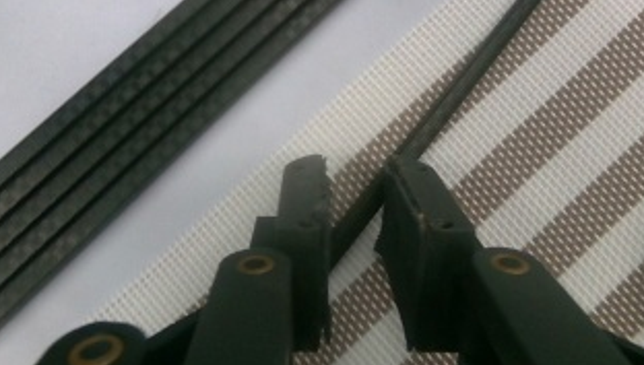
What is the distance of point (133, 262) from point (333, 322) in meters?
0.053

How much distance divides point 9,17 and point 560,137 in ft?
0.487

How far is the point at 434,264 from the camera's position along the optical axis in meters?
0.072

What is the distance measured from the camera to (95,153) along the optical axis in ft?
0.363

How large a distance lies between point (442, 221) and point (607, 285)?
0.069m

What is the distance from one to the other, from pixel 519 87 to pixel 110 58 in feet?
0.352

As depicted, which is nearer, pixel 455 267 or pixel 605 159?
pixel 455 267

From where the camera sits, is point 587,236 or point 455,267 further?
point 587,236

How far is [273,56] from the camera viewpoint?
113mm

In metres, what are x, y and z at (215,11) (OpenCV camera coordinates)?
(-0.027, -0.044, 0.113)

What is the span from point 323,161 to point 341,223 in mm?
17

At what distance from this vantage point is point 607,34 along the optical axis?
11.6 centimetres

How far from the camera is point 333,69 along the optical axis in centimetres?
11.6

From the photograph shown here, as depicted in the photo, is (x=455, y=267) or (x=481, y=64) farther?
(x=481, y=64)

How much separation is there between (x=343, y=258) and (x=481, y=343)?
0.050 metres

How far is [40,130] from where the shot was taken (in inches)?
4.36

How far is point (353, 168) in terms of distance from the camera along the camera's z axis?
115mm

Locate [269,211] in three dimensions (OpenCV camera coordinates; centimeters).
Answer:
(-1.3, 0.7, 11.4)

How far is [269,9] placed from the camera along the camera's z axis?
0.113m

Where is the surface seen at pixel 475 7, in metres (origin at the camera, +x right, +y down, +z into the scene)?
(0.040, -0.046, 0.116)

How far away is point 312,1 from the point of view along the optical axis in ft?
0.373
